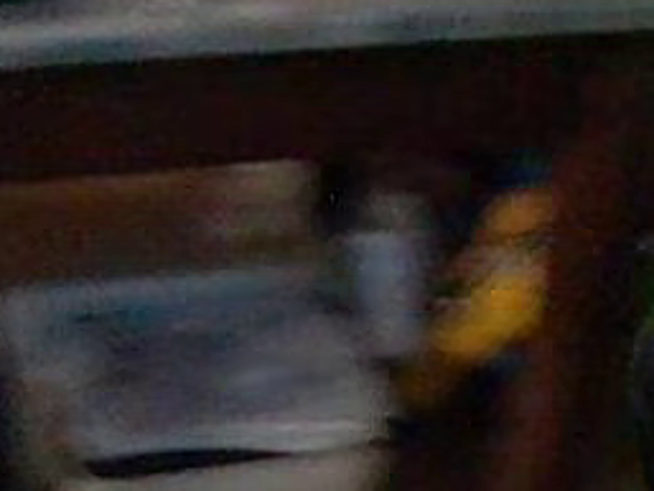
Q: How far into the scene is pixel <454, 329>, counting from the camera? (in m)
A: 1.112m.
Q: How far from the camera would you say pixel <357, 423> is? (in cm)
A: 99.3cm.
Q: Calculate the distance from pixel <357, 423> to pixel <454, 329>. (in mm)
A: 178mm.
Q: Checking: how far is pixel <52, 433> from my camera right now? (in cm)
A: 99.3cm.
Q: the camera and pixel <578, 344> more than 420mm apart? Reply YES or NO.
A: YES.
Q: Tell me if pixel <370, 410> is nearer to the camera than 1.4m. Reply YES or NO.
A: YES.
